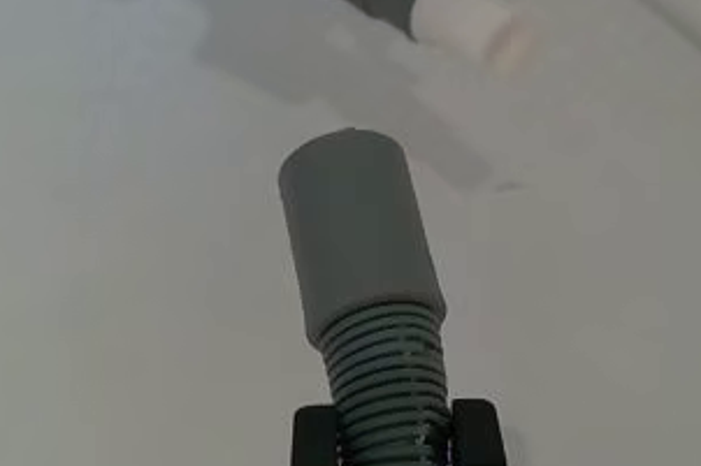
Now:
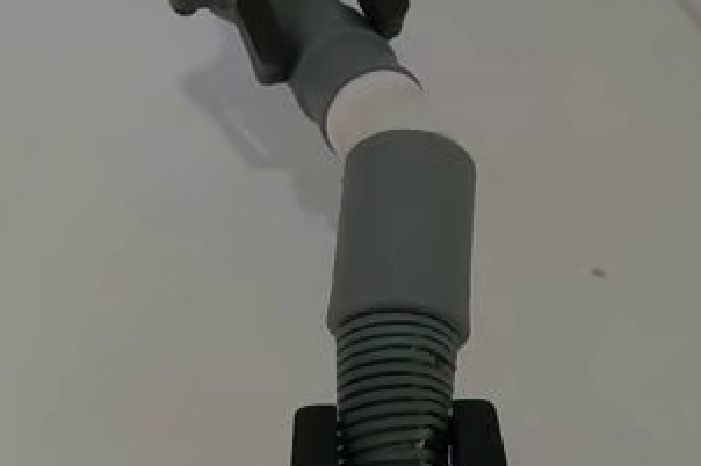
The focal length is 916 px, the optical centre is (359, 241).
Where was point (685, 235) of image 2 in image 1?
[589, 138]
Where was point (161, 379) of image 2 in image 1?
[93, 351]
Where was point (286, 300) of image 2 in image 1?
[206, 259]
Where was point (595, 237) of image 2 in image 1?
[501, 154]
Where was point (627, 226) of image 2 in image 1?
[531, 138]
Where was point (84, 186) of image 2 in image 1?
out of view
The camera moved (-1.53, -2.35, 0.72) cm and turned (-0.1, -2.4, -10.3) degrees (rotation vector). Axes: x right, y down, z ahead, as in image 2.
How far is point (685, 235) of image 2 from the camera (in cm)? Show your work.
In image 1: (589, 138)
Lens distortion: small
With the camera's turn undone = (589, 138) rotated by (0.1, 2.4, 10.3) degrees = (645, 182)
Shift in y = 182 − 235 = -53 px
Pixels from centre = 182 − 241 = -59 px
Depth = (focal length × move down − pixels from centre × move ahead) / shift = (916 × (-2.35) − (-59) × 0.72) / (-53) = (-2152.6 − (-42.48)) / (-53) = -2110.12 / (-53) = 39.8 cm
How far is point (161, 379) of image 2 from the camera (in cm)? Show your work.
In image 1: (93, 351)
Lens distortion: small
With the camera's turn undone = (93, 351) rotated by (0.1, 2.4, 10.3) degrees = (119, 303)
Shift in y = 303 − 379 = -76 px
Pixels from centre = 303 − 241 = 62 px
Depth = (focal length × move down − pixels from centre × move ahead) / shift = (916 × (-2.35) − 62 × 0.72) / (-76) = (-2152.6 − 44.64) / (-76) = -2197.24 / (-76) = 28.9 cm
